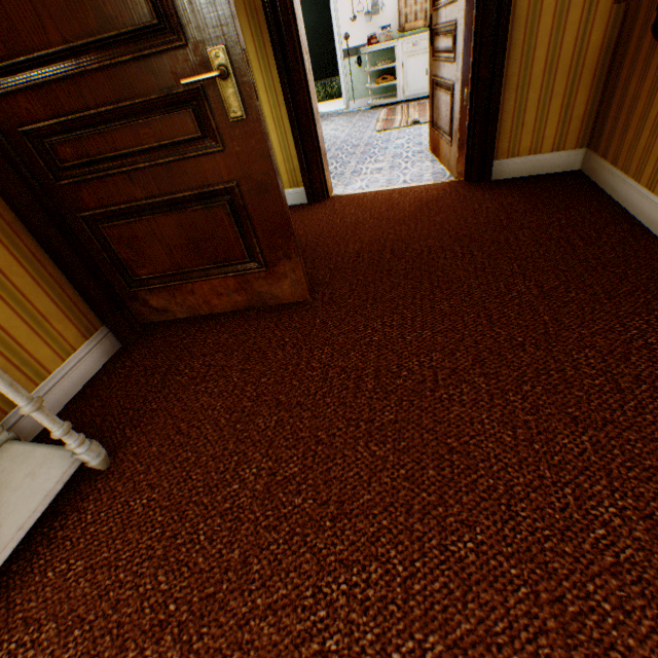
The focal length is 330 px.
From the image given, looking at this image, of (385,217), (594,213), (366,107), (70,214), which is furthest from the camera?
(366,107)

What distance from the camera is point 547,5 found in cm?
215

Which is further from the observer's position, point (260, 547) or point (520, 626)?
point (260, 547)

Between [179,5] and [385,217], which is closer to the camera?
[179,5]

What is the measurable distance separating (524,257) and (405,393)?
1202 mm

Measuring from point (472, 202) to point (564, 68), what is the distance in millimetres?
1026

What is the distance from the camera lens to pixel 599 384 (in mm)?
1205

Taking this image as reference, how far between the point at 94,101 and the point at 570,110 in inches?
121

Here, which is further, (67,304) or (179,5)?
(67,304)

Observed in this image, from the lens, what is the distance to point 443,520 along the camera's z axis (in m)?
0.97

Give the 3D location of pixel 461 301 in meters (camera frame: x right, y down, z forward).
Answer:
(0.69, -0.14, 1.71)

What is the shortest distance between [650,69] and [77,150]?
3053mm

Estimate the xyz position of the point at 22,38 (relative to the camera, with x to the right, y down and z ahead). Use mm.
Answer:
(-1160, -1097, 1243)

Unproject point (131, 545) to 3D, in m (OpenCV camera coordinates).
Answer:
(-0.65, 0.71, 1.08)

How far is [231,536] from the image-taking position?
104cm

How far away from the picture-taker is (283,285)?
6.32 ft

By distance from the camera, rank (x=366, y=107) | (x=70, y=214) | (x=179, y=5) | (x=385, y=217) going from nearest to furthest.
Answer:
(x=179, y=5)
(x=70, y=214)
(x=385, y=217)
(x=366, y=107)

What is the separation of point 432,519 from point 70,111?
2089mm

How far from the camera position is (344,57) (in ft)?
23.8

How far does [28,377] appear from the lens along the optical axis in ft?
5.01

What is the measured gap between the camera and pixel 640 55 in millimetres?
1949

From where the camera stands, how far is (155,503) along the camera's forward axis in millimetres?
1178

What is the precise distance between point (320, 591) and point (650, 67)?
9.93 ft
